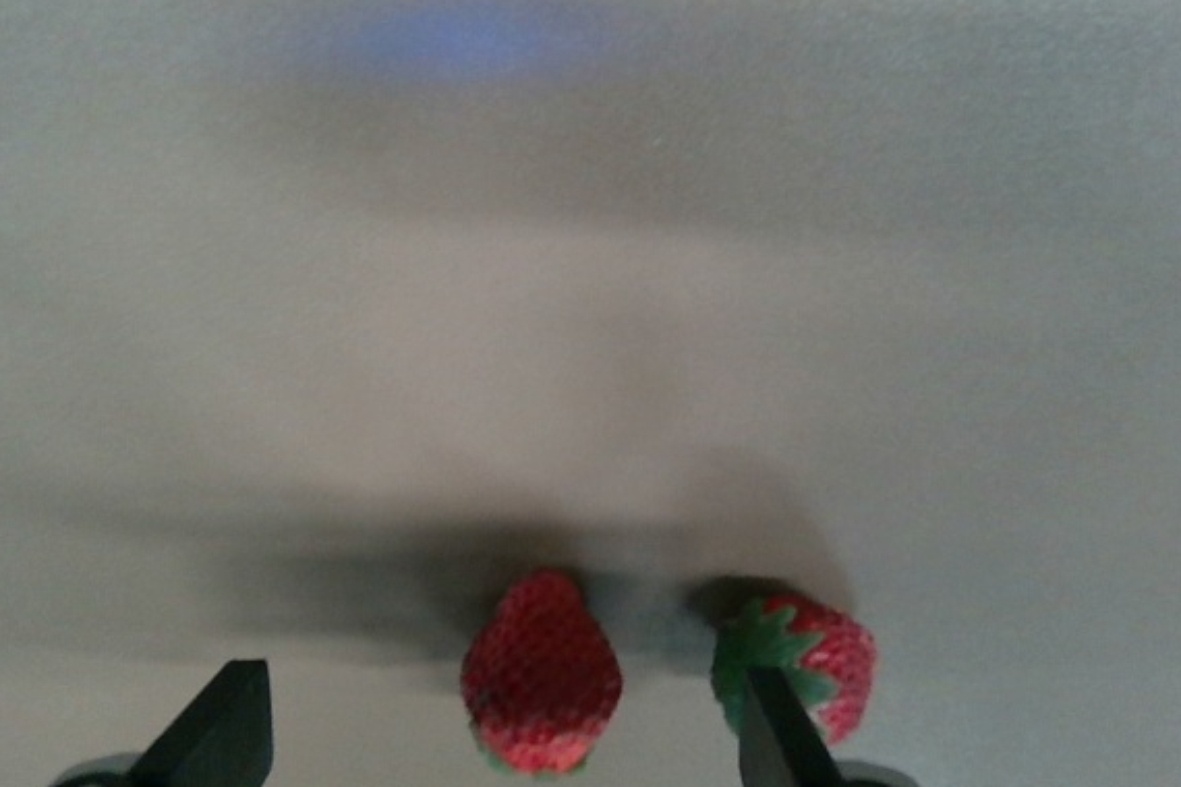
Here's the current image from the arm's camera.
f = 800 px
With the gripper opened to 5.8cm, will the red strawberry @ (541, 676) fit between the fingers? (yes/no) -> yes
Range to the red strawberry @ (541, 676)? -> The red strawberry @ (541, 676) sits about 14.7cm away.
